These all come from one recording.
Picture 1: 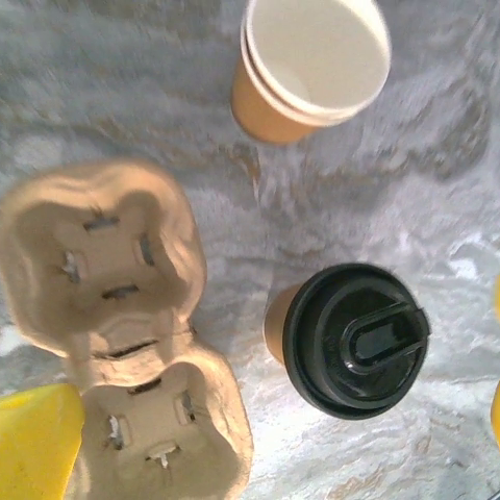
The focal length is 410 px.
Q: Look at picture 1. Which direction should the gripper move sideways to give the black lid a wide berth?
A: left
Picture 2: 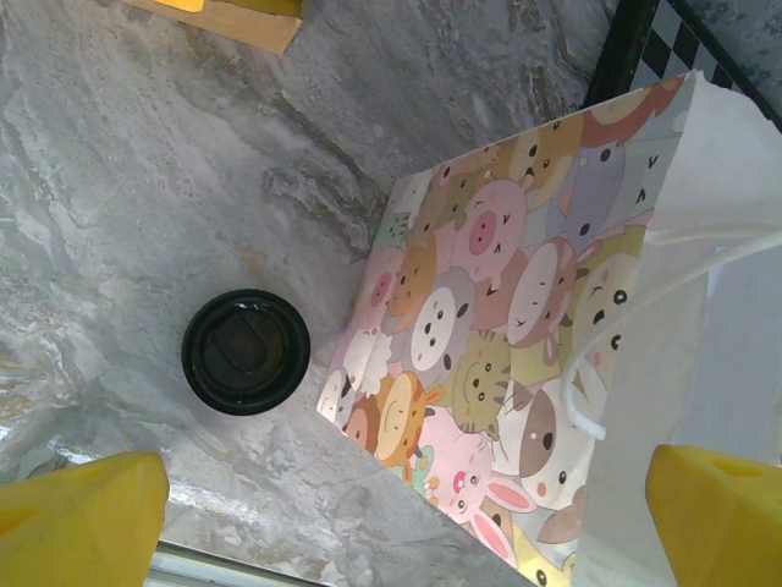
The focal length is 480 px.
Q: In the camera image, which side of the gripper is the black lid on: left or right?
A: left
